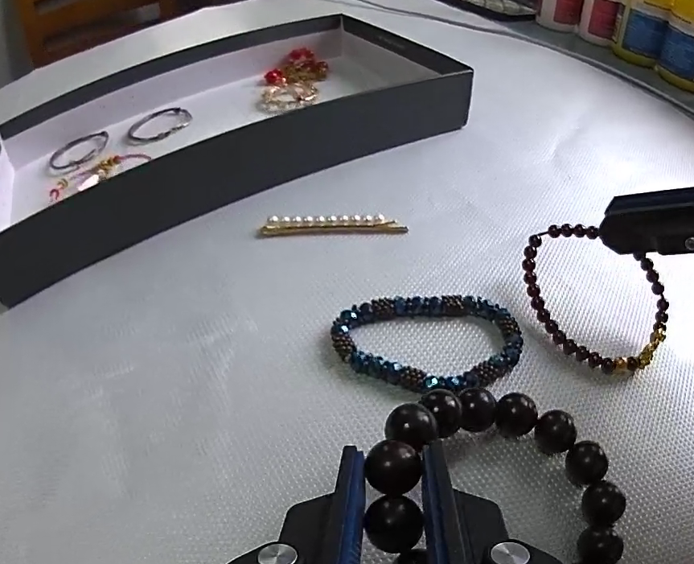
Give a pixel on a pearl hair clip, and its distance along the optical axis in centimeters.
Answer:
[332, 225], 23.5 centimeters

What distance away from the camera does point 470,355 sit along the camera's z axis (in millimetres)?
182

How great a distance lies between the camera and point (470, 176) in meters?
0.269

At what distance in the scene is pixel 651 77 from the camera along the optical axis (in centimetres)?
42.2

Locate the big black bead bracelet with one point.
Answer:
(557, 433)

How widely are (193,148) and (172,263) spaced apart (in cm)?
5.5

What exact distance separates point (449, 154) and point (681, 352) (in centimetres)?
17.2

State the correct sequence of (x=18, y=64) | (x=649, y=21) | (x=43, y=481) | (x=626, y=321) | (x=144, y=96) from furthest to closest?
(x=18, y=64) → (x=649, y=21) → (x=144, y=96) → (x=626, y=321) → (x=43, y=481)

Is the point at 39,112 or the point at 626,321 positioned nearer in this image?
the point at 626,321

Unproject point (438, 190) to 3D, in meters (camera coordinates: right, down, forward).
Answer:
(0.048, -0.050, 0.259)

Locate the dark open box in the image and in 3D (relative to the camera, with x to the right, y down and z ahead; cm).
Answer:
(203,187), at (-7.3, -4.9, 24.2)

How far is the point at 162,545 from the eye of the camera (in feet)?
0.439

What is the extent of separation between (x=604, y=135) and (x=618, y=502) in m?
0.277

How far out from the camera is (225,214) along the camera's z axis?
0.825 feet

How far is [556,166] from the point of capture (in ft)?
0.913

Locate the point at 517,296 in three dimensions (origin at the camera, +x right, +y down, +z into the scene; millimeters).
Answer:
(72, 5, 203)

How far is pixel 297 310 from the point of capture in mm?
201

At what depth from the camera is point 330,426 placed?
0.536 ft

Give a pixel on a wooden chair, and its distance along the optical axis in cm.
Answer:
[91, 2], 98.2 cm

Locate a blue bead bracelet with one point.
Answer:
(425, 340)

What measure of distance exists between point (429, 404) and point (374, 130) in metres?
0.180

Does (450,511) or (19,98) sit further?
(19,98)
